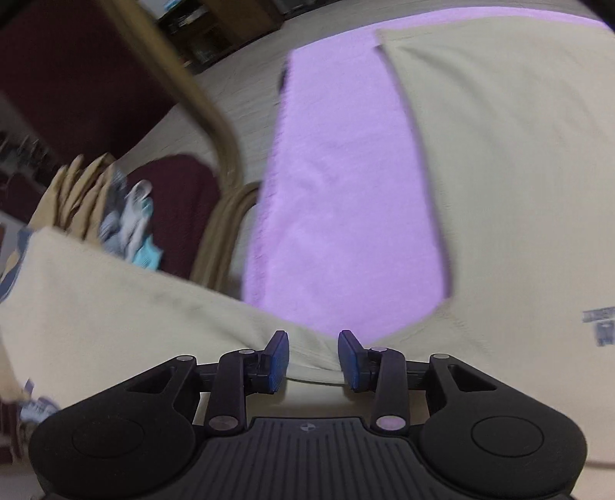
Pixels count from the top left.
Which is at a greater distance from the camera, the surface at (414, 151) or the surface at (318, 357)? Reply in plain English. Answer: From the camera's viewpoint, the farther of the surface at (414, 151) and the surface at (318, 357) is the surface at (414, 151).
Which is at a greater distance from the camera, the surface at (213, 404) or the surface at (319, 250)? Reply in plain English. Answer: From the camera's viewpoint, the farther of the surface at (213, 404) and the surface at (319, 250) is the surface at (319, 250).
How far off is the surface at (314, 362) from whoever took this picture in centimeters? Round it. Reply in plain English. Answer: The range from the camera to the surface at (314, 362) is 14 centimetres.
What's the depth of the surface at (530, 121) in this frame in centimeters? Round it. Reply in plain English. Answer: In camera coordinates, the surface at (530, 121) has a depth of 14 centimetres.
